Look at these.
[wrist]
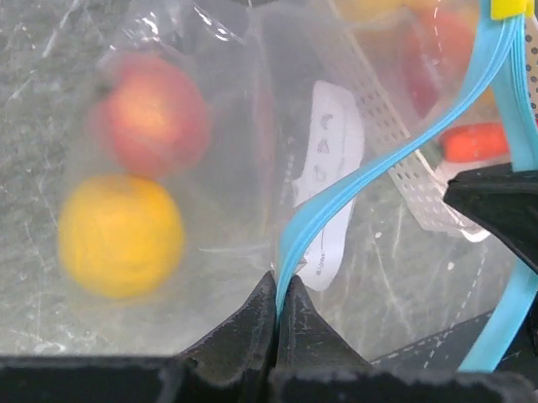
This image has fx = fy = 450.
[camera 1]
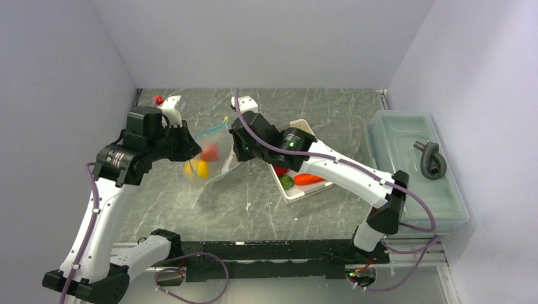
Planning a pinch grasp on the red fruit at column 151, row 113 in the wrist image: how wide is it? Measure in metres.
0.096 m.
